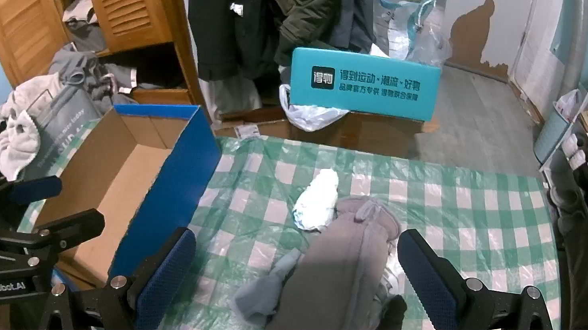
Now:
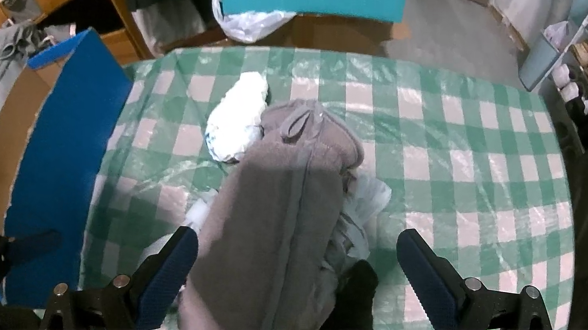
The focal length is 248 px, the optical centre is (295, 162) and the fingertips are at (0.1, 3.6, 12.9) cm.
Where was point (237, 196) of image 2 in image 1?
[324, 253]
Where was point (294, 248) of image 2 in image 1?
[361, 284]
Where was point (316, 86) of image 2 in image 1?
[369, 181]
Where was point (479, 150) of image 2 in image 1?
[481, 227]
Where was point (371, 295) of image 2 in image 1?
[401, 318]
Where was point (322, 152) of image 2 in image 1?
[378, 229]
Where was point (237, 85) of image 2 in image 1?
[318, 178]
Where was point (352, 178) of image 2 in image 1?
[393, 246]
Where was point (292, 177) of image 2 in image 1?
[361, 244]
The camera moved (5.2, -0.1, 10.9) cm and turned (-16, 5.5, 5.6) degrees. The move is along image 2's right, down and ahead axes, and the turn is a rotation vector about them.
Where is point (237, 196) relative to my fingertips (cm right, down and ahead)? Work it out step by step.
Match in image 1: (324, 253)
Lens distortion: small
Corrected for the turn = (324, 253) rotated by (16, -5.5, -5.6) degrees = (304, 178)
Disparity in x = 304 − 237 = 67 px
Pixels from centre = 304 − 295 = 9 px
Depth = (focal length × move right − pixels from centre × move ahead) ÷ disparity = (248 × 5.2 − 9 × 10.9) ÷ 67 = (1289.6 − 98.1) ÷ 67 = 1191.5 ÷ 67 = 17.8 cm
Right of the camera ≈ -4.3 cm
Down from the camera ≈ 2.6 cm
From the fingertips = (right, down, depth) − fingertips = (-4.3, 2.6, 17.8) − (0.1, 3.6, 12.9) = (-4.4, -1.0, 4.9) cm
Between the fingers? no
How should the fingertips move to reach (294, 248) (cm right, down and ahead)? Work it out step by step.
Match in image 1: (361, 284)
Lens distortion: too large to triangulate
Estimated depth ≈ 13.8 cm
Right of the camera ≈ -0.1 cm
Down from the camera ≈ 5.0 cm
From the fingertips = (right, down, depth) − fingertips = (-0.1, 5.0, 13.8) − (0.1, 3.6, 12.9) = (-0.2, 1.4, 0.9) cm
Between the fingers? maybe
